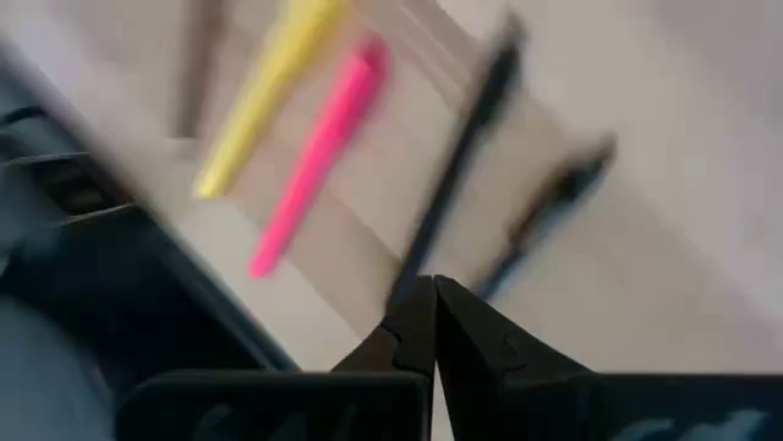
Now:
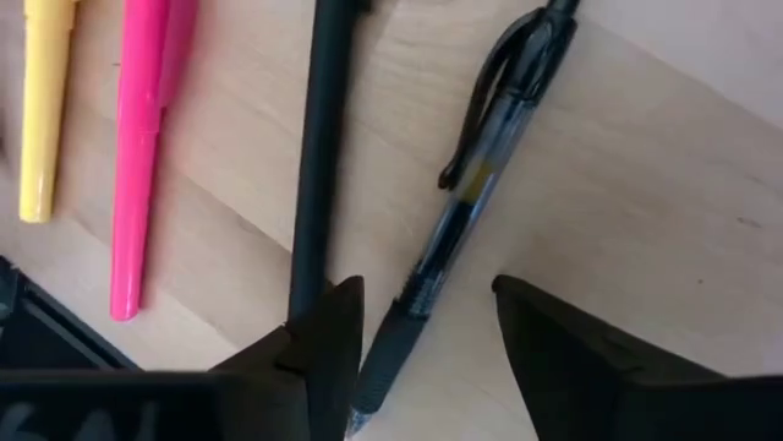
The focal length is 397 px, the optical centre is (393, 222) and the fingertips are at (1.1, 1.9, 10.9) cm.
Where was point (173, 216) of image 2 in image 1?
[312, 215]
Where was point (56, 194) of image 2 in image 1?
[233, 182]
